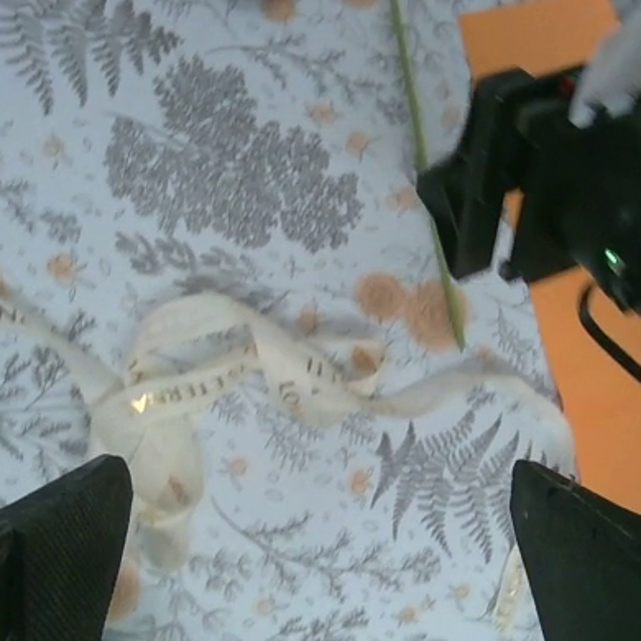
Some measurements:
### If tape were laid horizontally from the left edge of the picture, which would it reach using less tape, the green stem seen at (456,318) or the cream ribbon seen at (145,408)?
the cream ribbon

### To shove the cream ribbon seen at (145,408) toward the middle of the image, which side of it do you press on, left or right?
left

